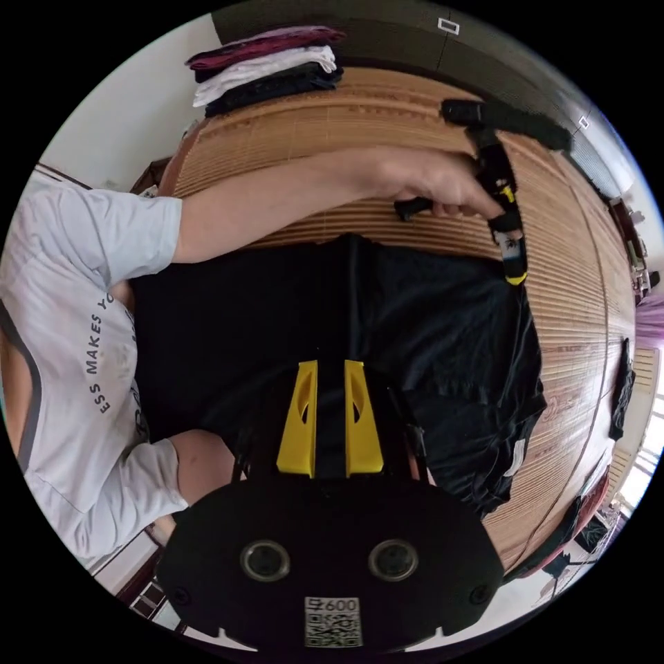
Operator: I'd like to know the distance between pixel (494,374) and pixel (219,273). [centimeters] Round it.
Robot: 63 cm
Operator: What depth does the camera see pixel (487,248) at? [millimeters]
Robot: 343 mm
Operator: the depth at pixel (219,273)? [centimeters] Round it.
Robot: 37 cm
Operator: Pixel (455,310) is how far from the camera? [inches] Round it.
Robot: 13 in
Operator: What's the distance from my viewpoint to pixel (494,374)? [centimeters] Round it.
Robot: 33 cm
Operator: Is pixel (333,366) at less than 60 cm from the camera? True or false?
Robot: true
